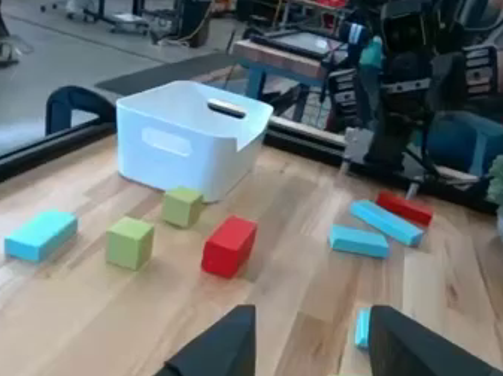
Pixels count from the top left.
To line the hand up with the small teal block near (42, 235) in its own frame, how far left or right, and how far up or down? Left by 196 millimeters, down by 66 millimeters
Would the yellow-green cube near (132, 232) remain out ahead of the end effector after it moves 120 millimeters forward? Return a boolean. True
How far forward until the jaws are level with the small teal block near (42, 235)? 264 millimeters
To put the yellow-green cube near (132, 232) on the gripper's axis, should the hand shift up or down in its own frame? Down
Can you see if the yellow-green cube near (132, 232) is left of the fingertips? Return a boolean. True
